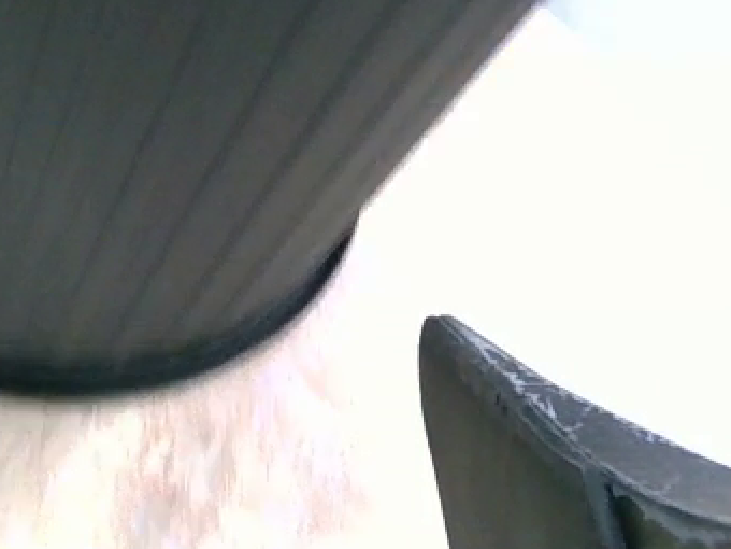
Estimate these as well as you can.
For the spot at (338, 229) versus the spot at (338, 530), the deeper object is the spot at (338, 530).
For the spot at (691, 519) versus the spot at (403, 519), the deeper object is the spot at (403, 519).
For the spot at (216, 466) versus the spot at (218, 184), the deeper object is the spot at (216, 466).
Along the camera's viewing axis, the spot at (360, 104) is 17 centimeters out.
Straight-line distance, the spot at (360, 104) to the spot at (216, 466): 15 centimeters.
